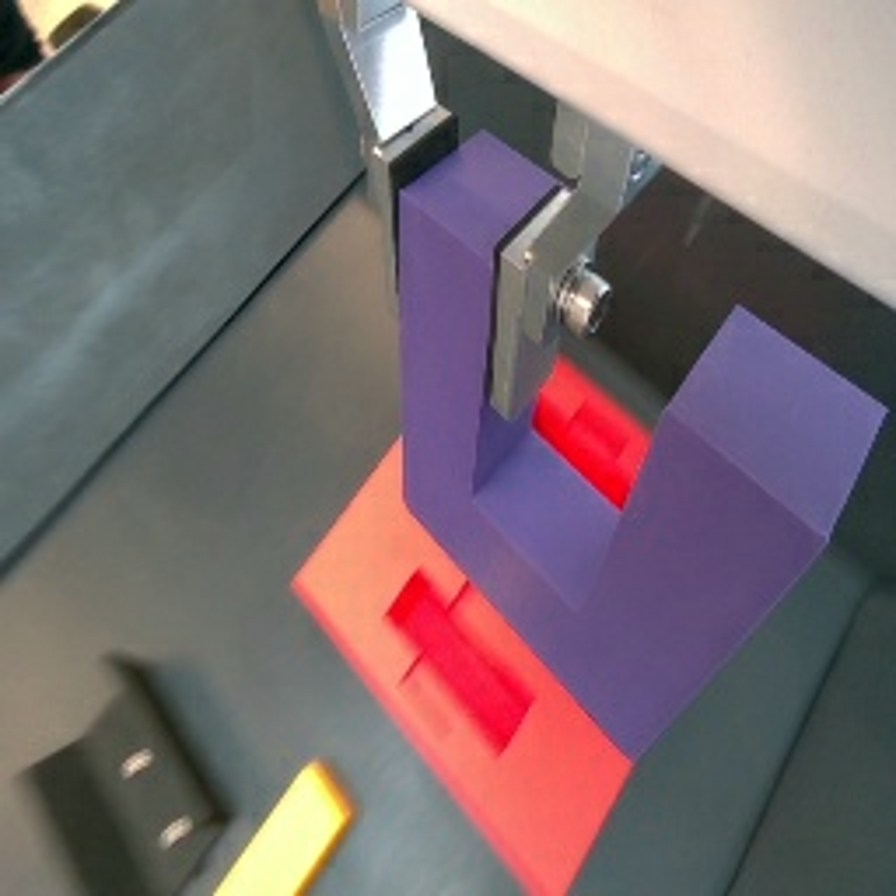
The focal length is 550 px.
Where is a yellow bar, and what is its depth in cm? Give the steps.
Pixel: (309, 820)
Opposite edges: (263, 823), (320, 863)
Size in the image = sqrt((320 - 263)^2 + (863 - 823)^2) = 70 px
Actual size: about 4.3 cm
Depth = focal length * actual size / size in the image = 550 * 4.3 / 70 = 33.8 cm
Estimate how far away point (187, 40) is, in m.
0.498
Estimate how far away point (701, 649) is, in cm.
11.9
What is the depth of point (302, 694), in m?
0.418
